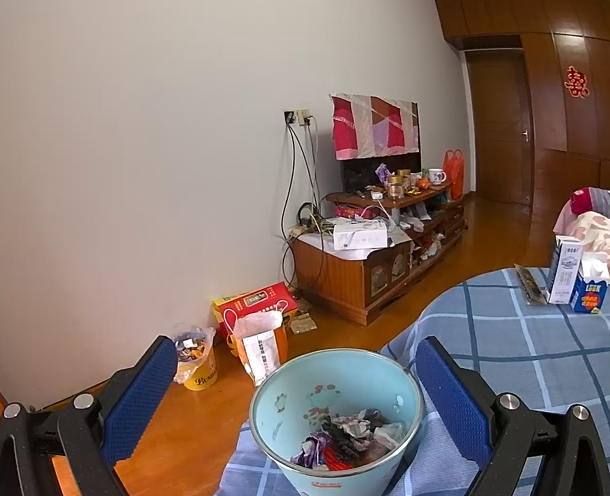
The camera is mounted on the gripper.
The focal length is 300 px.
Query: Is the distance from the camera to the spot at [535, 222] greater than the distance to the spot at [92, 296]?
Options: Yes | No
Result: Yes
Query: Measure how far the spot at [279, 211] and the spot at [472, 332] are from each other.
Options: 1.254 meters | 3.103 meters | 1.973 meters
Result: 1.254 meters
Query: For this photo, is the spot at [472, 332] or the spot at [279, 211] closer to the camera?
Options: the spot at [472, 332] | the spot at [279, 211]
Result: the spot at [472, 332]
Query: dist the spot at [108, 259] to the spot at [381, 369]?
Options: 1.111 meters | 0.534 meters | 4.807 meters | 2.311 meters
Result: 1.111 meters
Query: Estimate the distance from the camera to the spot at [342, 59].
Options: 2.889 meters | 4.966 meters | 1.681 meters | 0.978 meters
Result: 1.681 meters
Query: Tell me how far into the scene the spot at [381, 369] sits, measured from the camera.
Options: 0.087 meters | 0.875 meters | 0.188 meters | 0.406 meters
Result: 0.406 meters
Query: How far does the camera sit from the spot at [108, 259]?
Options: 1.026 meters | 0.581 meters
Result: 1.026 meters
